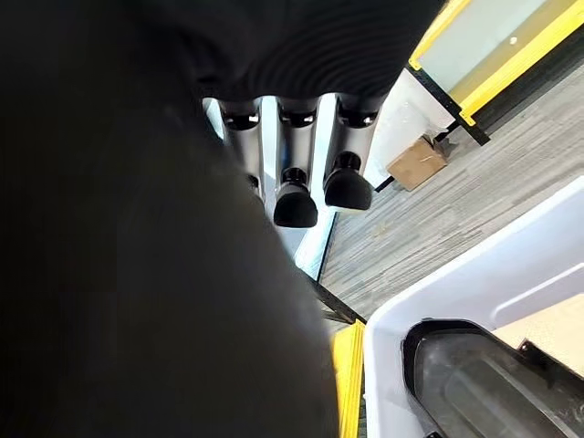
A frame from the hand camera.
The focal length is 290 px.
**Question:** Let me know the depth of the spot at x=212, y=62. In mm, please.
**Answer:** 61 millimetres.

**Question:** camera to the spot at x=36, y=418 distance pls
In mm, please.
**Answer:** 37 millimetres.

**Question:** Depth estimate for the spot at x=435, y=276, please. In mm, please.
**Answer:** 359 millimetres.

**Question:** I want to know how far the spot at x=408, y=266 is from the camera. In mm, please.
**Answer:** 1077 millimetres.

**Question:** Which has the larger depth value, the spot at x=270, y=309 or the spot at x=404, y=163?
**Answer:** The spot at x=404, y=163.

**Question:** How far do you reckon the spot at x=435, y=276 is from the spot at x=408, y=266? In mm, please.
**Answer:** 778 millimetres.

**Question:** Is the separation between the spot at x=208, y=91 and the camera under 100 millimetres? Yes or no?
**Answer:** Yes.

